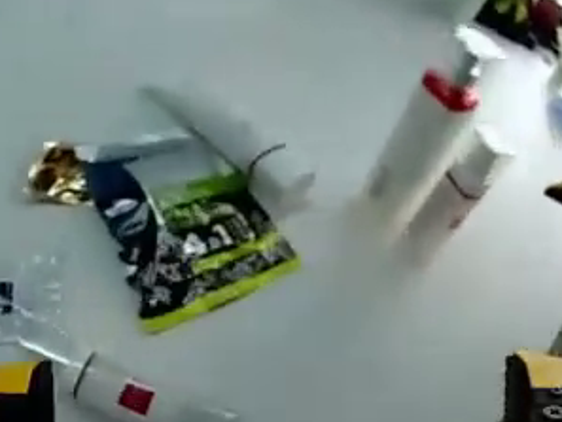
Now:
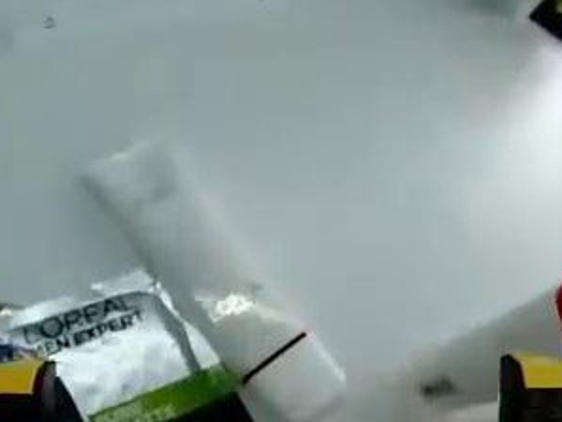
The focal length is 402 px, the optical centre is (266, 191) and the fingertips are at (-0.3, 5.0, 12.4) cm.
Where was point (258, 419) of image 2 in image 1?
[262, 201]
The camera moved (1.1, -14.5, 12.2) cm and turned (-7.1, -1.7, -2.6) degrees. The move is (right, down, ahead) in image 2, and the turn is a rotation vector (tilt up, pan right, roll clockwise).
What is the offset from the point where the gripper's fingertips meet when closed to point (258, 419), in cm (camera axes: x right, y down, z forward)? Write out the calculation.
Match in image 1: (262, 201)
Lens distortion: too large to triangulate
Estimated depth ≈ 18.0 cm
Right of the camera ≈ -0.4 cm
Down from the camera ≈ 11.5 cm
From the fingertips = (right, down, depth) - fingertips = (-0.4, 11.5, 18.0) - (-0.3, 5.0, 12.4) = (-0.1, 6.5, 5.6) cm
Is that point where the fingertips would close? no
